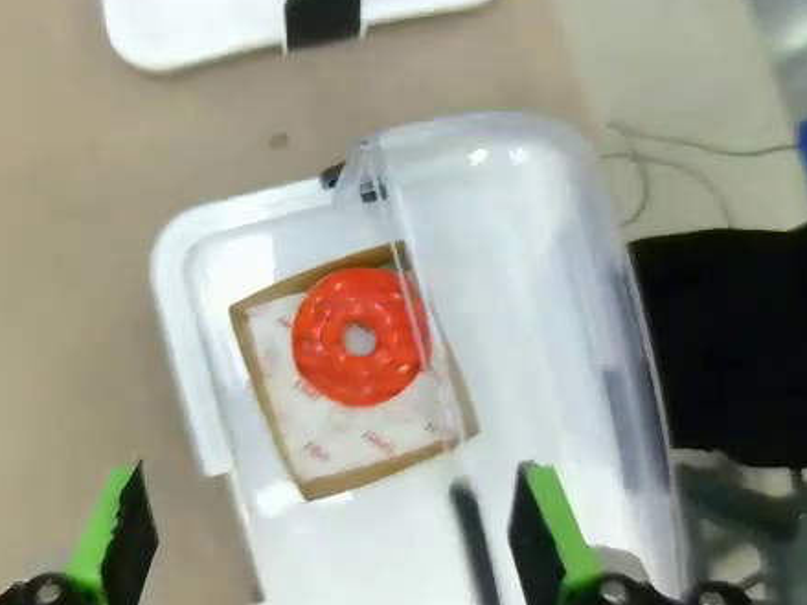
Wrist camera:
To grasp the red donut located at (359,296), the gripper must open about 3.2 in.
